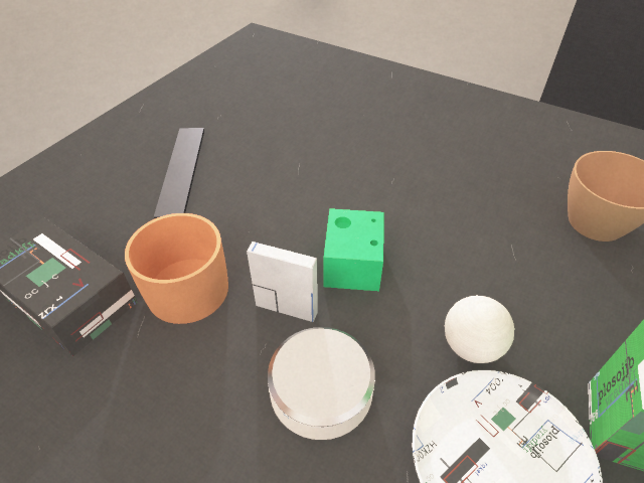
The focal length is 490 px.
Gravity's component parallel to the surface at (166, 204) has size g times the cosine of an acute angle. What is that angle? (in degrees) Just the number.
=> 90
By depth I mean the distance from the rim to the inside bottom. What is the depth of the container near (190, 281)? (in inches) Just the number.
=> 2.4
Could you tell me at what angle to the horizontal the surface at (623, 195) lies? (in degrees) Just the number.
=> 72
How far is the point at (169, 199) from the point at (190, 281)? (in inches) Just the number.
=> 7.1
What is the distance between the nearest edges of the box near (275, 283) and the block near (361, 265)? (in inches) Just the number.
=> 1.2
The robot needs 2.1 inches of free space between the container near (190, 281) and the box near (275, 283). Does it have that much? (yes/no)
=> No
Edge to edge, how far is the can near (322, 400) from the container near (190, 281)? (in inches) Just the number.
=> 3.3
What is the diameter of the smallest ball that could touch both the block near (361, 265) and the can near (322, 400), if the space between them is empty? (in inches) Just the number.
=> 2.6
